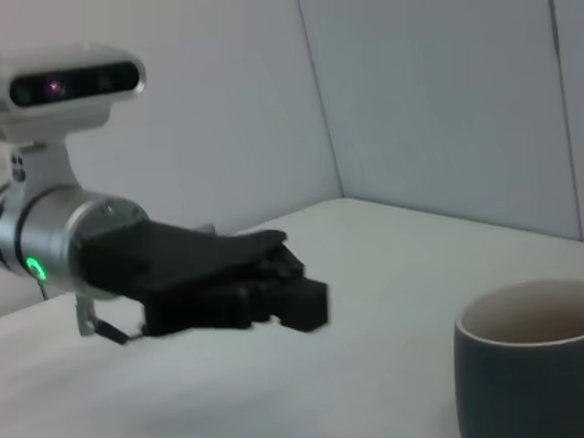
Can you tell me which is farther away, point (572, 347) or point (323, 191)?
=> point (323, 191)
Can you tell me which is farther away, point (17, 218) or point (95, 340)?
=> point (95, 340)
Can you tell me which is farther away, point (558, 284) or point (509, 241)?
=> point (509, 241)
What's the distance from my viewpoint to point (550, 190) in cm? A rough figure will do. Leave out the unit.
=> 73
